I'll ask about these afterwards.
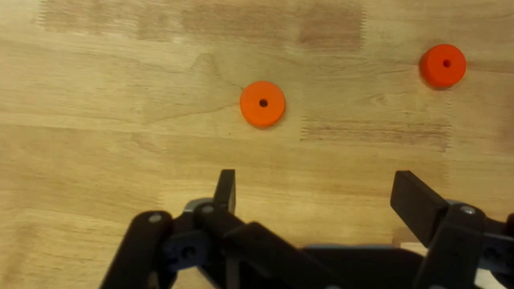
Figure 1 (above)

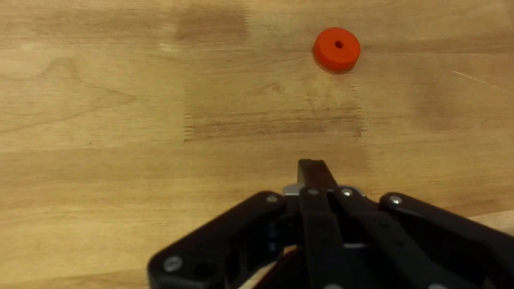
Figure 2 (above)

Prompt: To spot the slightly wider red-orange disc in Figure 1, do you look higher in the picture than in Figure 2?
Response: no

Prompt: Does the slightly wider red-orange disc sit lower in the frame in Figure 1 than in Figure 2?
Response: yes

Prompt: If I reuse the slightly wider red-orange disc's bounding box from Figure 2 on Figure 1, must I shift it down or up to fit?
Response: down

